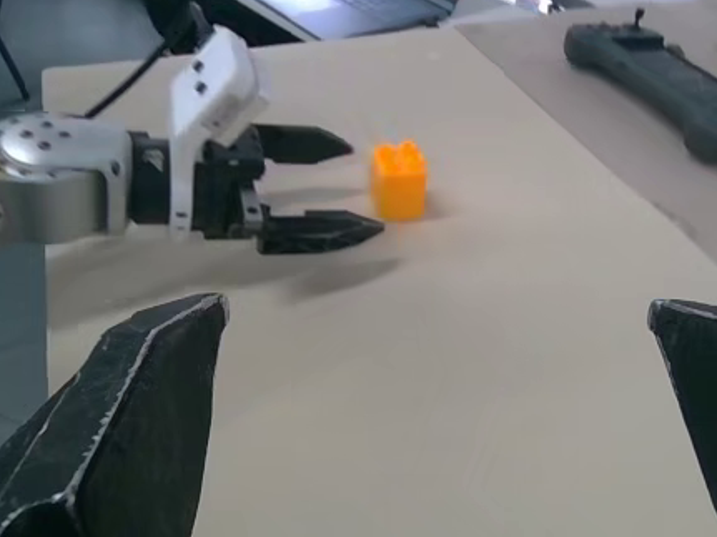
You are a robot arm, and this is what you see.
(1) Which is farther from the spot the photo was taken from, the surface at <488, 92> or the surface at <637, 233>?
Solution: Looks like the surface at <488, 92>.
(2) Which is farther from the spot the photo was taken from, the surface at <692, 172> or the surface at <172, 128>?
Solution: Looks like the surface at <692, 172>.
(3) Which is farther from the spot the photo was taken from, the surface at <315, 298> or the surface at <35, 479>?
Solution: Looks like the surface at <315, 298>.
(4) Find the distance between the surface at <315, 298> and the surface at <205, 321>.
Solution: Roughly 0.285 metres in a straight line.
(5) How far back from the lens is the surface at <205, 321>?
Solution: The surface at <205, 321> sits about 0.091 metres away.
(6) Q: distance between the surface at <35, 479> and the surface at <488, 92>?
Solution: I'd say 0.562 metres.
